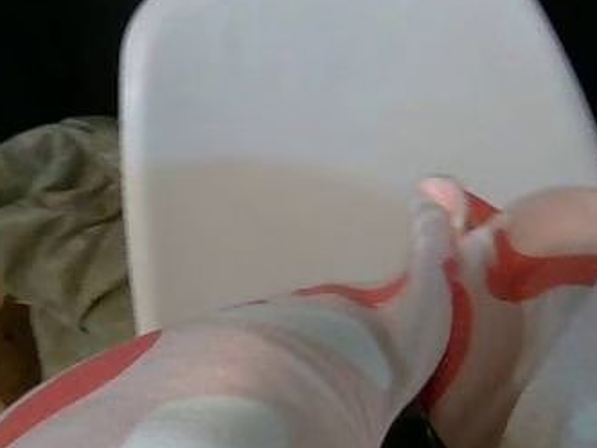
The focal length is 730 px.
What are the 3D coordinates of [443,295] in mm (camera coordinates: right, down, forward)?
(21, 11, 107)

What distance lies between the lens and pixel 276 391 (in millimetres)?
70

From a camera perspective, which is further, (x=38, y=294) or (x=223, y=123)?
(x=38, y=294)

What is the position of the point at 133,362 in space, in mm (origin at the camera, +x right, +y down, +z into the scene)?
(-17, 15, 75)

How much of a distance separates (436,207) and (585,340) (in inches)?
1.54

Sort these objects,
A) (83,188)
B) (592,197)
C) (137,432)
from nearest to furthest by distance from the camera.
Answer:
(137,432) < (592,197) < (83,188)

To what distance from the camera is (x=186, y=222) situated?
1.676ft

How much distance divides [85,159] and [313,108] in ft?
0.923

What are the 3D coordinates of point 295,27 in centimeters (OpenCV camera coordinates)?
(-0.3, -12.9, 49.6)

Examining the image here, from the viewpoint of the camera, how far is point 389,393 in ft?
0.274

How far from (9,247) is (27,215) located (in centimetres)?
3.9

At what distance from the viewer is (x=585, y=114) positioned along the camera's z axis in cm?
49.4

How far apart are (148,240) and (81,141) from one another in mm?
202

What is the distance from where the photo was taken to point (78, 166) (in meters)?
0.692

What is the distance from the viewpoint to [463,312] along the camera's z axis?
11.0 cm

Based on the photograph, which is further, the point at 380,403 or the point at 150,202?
the point at 150,202

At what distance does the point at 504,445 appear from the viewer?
0.092 m

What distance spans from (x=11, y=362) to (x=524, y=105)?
761mm

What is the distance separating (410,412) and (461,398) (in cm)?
1.7

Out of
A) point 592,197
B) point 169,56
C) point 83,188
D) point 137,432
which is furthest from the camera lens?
point 83,188

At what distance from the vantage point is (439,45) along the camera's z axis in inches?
19.40

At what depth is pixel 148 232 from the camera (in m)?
0.504

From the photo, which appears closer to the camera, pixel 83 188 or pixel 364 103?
pixel 364 103
